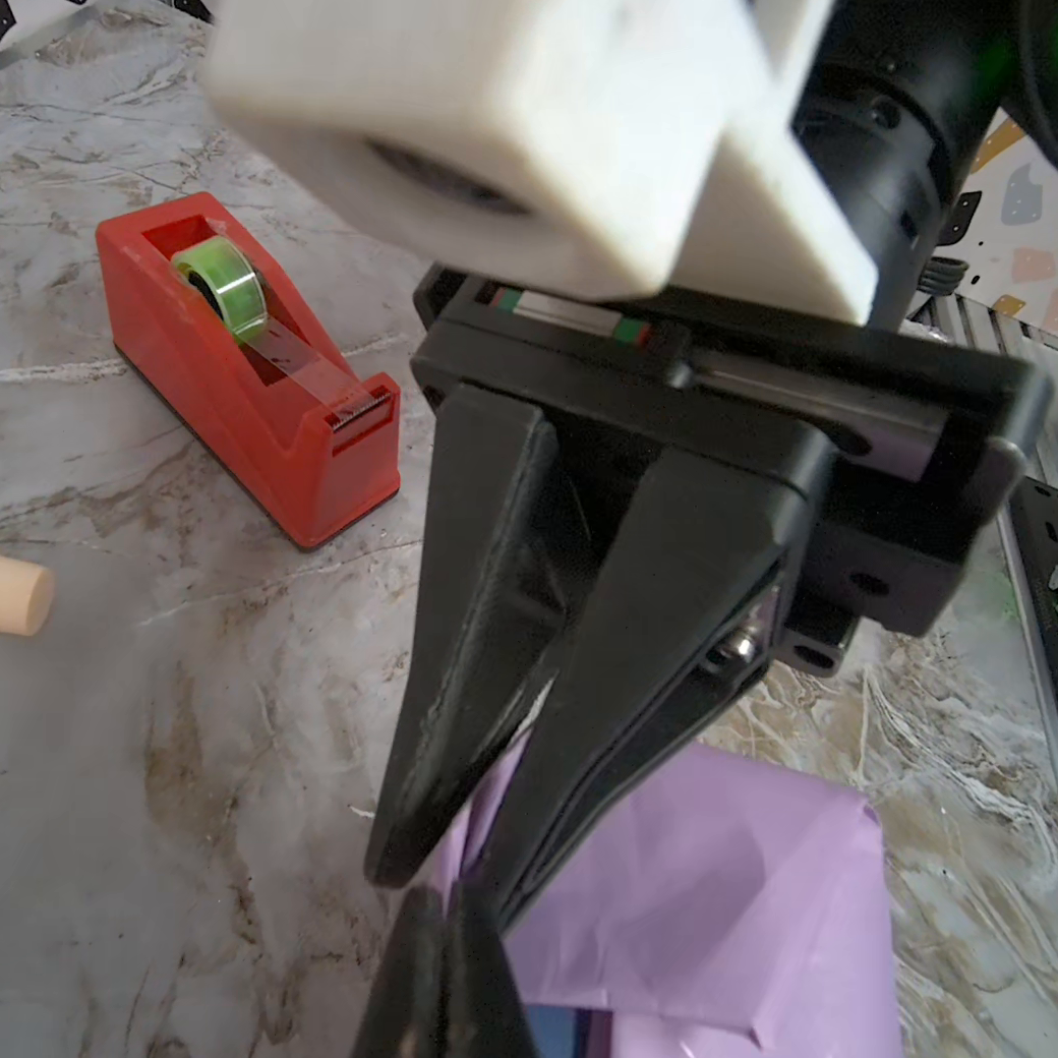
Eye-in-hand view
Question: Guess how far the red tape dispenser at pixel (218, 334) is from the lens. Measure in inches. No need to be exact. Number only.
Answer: 11

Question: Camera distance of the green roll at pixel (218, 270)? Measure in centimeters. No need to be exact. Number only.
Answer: 28

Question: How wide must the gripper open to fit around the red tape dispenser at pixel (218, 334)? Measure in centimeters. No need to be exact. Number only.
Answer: 8

